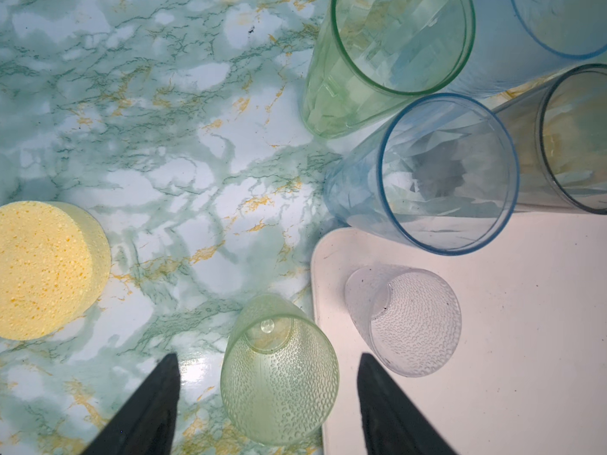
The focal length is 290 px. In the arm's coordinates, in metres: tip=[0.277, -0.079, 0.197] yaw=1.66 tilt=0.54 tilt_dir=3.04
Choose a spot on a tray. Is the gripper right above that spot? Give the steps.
Tray: at (542, 398)
Spot straight below the gripper: (241, 273)
Offset right in the picture ≈ 0.318 m
Offset up in the picture ≈ -0.130 m
Picture right, in the arm's axes = (cos(yaw), sin(yaw)) = (cos(1.66), sin(1.66)) = (-0.089, 0.996)
Picture up, in the arm's axes = (-sin(yaw), cos(yaw)) = (-0.996, -0.089)
Move = offset right × picture right + offset up × picture up = 0.318 × (-0.089, 0.996) + (-0.130) × (-0.996, -0.089) = (0.101, 0.328) m
Goal = tip + move = (0.277, -0.079) + (0.101, 0.328) = (0.378, 0.249) m
Distance to move = √(0.101² + 0.328²) = 0.343 m
Lined up (within 0.02 m)? 0.343 ≥ 0.02, so no
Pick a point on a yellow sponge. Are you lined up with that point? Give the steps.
Yellow sponge: at (32, 263)
Spot straight below the gripper: (241, 273)
Offset right in the picture ≈ -0.168 m
Offset up in the picture ≈ 0.016 m
Picture right, in the arm's axes = (cos(yaw), sin(yaw)) = (cos(1.66), sin(1.66)) = (-0.089, 0.996)
Picture up, in the arm's axes = (-sin(yaw), cos(yaw)) = (-0.996, -0.089)
Move = offset right × picture right + offset up × picture up = -0.168 × (-0.089, 0.996) + 0.016 × (-0.996, -0.089) = (-0.001, -0.169) m
Goal = tip + move = (0.277, -0.079) + (-0.001, -0.169) = (0.276, -0.248) m
Distance to move = √((-0.001)² + (-0.169)²) = 0.169 m
Lined up (within 0.02 m)? 0.169 ≥ 0.02, so no
